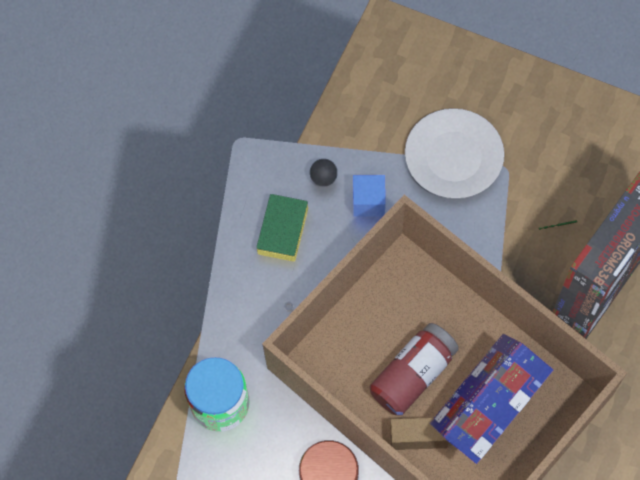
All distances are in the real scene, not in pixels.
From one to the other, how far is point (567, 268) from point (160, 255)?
3.870 ft

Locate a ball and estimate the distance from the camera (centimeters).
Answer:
(323, 172), 215.1 centimeters

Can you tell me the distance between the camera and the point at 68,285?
120.07 inches

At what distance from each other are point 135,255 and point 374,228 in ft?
3.757

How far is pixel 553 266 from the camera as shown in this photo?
2.131 meters

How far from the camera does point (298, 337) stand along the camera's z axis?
6.782 ft

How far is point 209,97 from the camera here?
126.34 inches

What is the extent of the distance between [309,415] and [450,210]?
15.07 inches

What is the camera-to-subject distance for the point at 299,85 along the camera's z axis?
3.215 meters

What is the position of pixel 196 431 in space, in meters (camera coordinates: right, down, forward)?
(-0.177, 0.275, 2.050)

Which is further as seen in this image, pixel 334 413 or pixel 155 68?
pixel 155 68

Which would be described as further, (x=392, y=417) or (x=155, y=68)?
(x=155, y=68)

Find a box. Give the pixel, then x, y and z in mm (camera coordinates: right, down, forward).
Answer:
(415,434), at (133, 271, 1990)

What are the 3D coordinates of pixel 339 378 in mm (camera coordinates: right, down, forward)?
(28, 201, 2071)

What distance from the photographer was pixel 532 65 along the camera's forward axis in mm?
2257

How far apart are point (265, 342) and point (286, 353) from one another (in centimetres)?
10.7

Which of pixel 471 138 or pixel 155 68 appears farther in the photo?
pixel 155 68

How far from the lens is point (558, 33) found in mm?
3250

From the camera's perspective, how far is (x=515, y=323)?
6.858 feet
